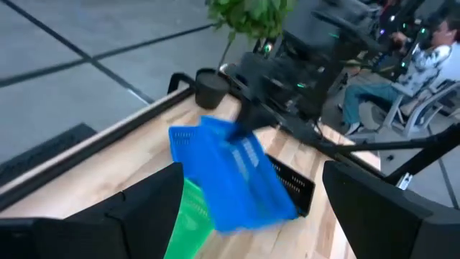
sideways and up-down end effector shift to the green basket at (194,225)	Left by 9.0 cm, down by 29.5 cm.
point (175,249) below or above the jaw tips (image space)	Below.
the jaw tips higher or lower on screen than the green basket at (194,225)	Higher.
